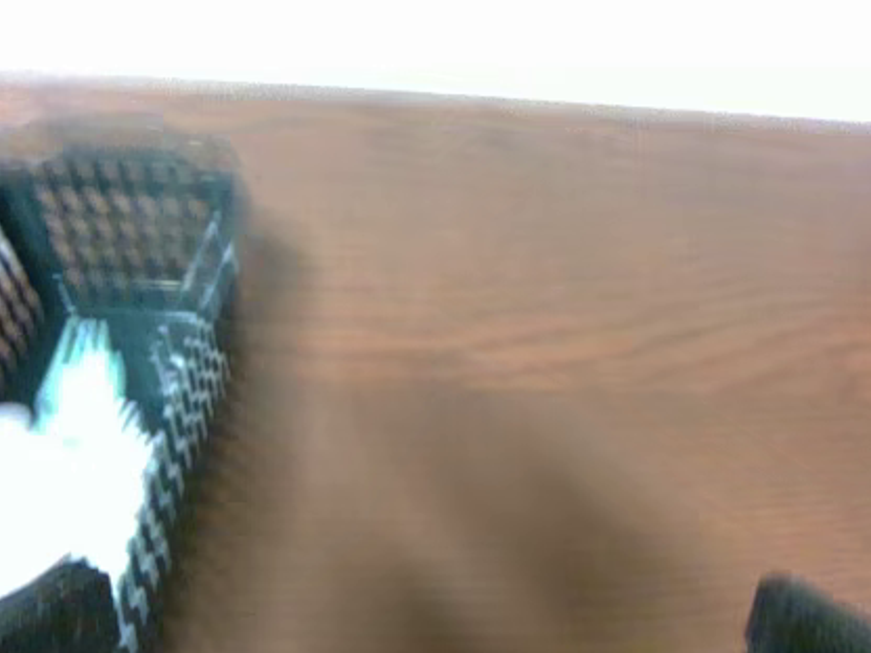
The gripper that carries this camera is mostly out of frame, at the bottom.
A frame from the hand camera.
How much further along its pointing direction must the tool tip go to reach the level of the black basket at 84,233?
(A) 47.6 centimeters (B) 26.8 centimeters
B
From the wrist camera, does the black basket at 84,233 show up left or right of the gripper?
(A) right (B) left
B
